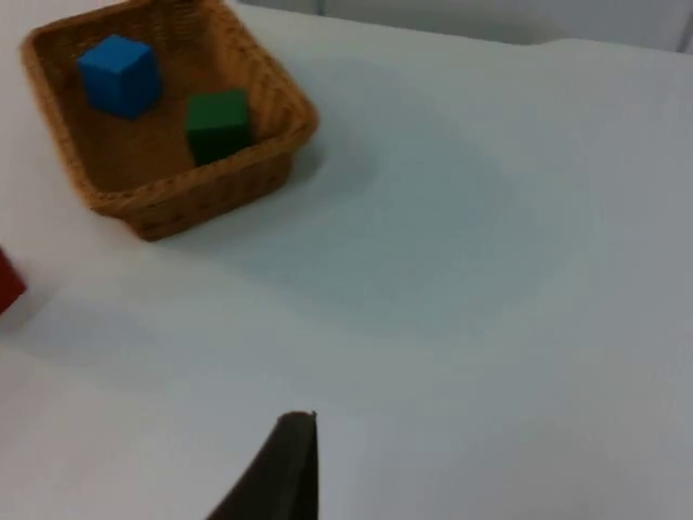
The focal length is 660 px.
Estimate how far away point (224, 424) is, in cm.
43.1
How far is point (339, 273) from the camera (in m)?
0.51
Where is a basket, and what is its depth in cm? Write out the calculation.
Pixel: (206, 195)
Edges: (59, 151), (275, 59)
Span in pixels = sqrt((275 - 59)^2 + (151 - 59)^2) = 235 px
Real span: about 19.7 cm
Depth = focal length * real span / span in pixels = 660 * 19.7 / 235 = 55.3 cm
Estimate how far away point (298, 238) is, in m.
0.53
